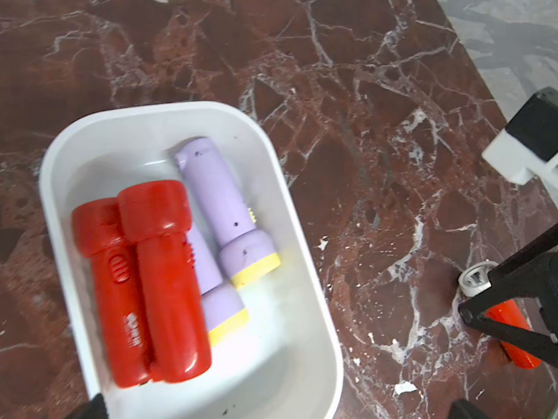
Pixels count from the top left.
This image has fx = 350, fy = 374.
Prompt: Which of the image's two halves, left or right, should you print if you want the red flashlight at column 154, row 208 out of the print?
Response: Right

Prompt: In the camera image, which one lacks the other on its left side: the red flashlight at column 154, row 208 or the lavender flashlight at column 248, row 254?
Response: The red flashlight

